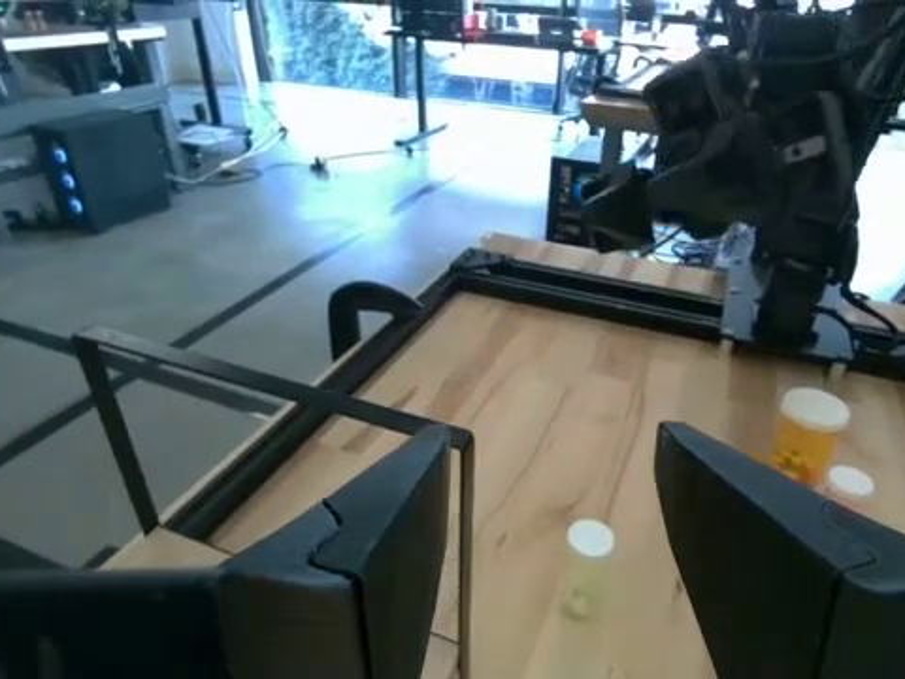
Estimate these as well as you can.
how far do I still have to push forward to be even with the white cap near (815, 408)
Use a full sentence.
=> Measured along the approach axis, the fingertips are short of the white cap near (815, 408) by 309 millimetres.
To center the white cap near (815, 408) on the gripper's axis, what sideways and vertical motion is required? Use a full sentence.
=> The alignment correction needed for the white cap near (815, 408) in the gripper's frame is 223 millimetres right and 141 millimetres down.
